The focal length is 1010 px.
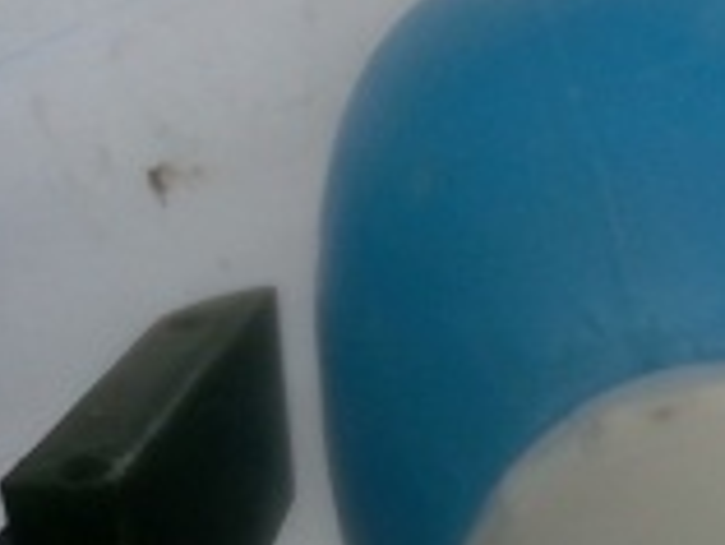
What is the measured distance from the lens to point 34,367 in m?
0.256

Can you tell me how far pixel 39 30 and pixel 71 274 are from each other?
5.7 centimetres

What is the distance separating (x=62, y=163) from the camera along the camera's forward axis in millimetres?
251

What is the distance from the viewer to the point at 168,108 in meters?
0.245

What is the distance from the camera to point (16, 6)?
252 mm

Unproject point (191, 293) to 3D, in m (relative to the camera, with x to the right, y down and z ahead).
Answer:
(-0.039, 0.005, 0.245)

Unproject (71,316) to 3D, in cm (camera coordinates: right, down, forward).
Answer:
(-6.8, 1.1, 25.3)

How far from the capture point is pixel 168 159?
24.5 cm

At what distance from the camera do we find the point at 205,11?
9.51 inches

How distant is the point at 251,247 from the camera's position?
0.793 ft

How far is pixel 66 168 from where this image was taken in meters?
0.251
